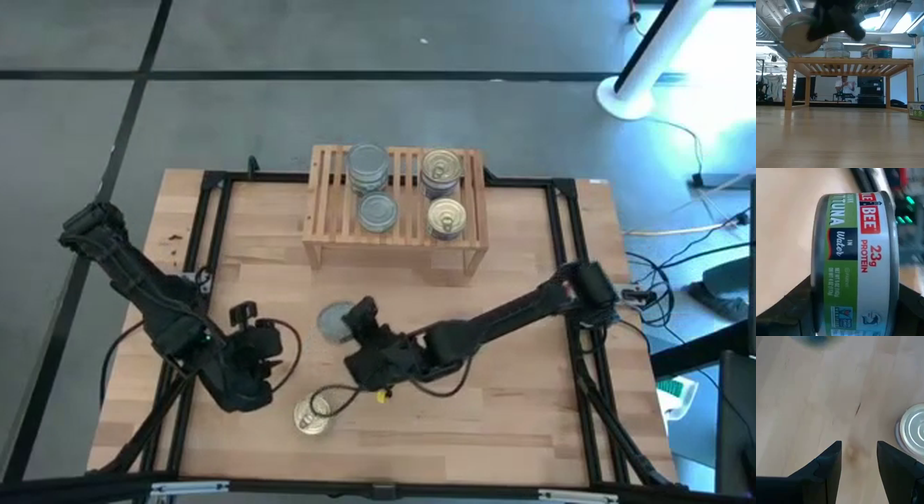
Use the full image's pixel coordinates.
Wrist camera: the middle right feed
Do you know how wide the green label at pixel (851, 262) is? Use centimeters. Roughly 1.3 centimeters.
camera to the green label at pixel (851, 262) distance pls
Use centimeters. That's 7.6 centimeters.
